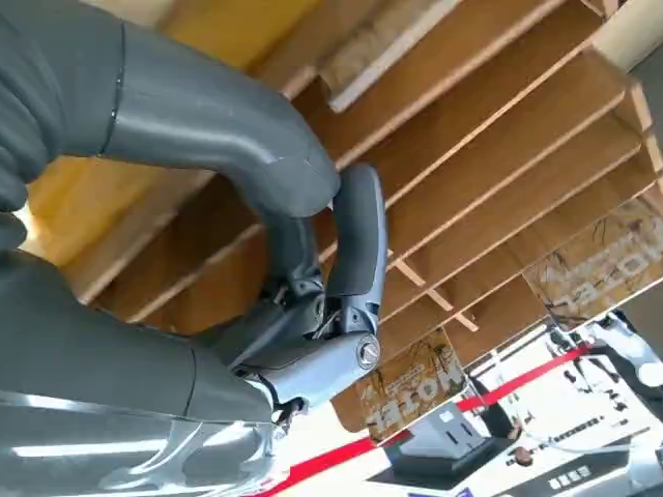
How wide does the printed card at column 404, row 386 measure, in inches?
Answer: ~1.3 in
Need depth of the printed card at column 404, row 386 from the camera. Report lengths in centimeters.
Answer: ~21.7 cm
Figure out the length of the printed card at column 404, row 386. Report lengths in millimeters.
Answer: ~56 mm
